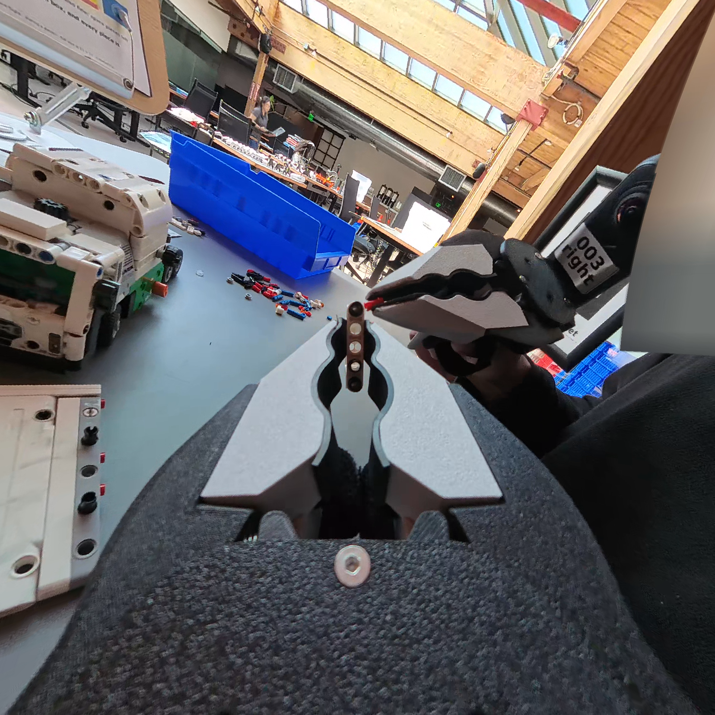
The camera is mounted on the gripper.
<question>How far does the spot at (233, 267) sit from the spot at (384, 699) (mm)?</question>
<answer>roughly 457 mm</answer>
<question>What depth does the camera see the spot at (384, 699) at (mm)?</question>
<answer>roughly 38 mm</answer>
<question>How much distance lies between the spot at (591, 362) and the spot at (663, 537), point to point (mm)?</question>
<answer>roughly 3148 mm</answer>
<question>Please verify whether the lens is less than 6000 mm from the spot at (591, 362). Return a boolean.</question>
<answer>true</answer>
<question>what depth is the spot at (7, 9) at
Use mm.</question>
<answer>roughly 305 mm</answer>
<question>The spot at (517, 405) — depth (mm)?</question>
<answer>roughly 272 mm</answer>
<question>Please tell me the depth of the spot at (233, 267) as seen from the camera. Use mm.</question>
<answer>roughly 423 mm</answer>
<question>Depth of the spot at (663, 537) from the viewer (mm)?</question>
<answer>roughly 166 mm</answer>
